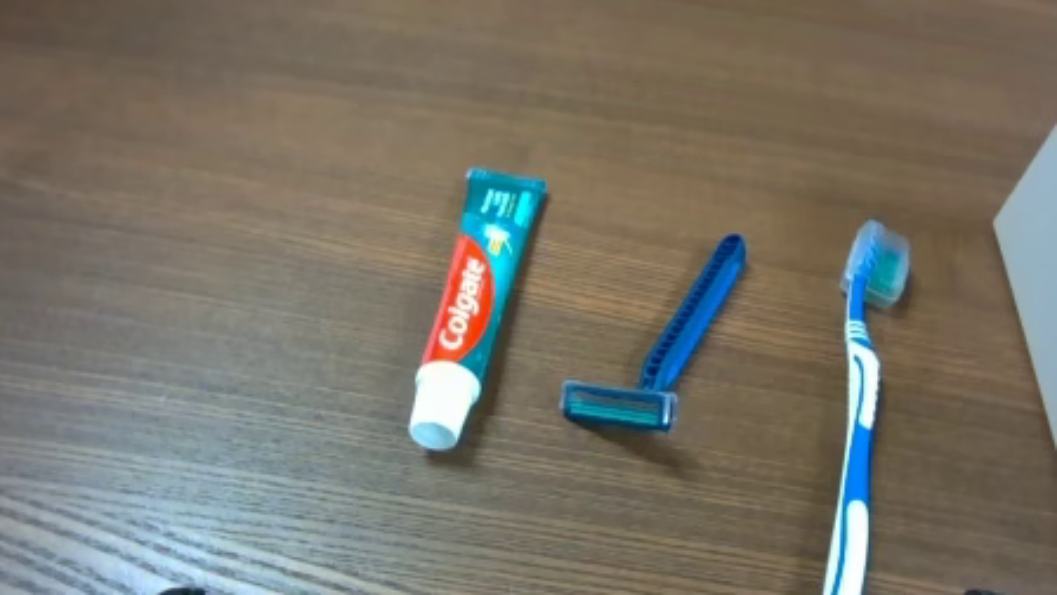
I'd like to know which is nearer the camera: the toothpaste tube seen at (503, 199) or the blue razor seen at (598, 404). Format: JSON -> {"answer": "blue razor"}
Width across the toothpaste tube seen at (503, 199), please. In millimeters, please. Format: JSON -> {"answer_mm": 22}
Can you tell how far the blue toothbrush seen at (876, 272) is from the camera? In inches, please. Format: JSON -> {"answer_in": 12.3}
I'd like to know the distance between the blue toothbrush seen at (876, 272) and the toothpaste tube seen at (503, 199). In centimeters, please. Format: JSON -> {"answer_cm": 15.7}
